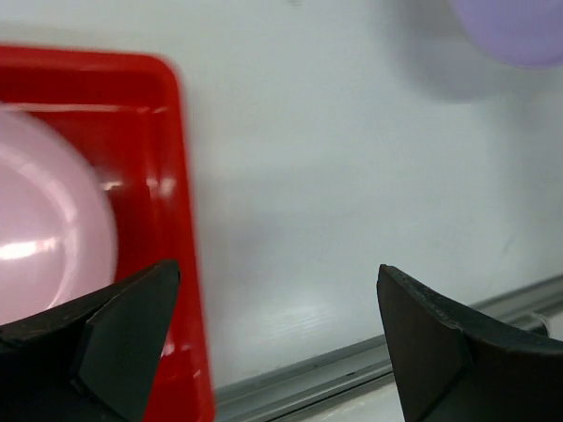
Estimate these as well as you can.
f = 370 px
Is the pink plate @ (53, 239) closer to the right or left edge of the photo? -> Left.
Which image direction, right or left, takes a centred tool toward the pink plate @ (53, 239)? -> Left.
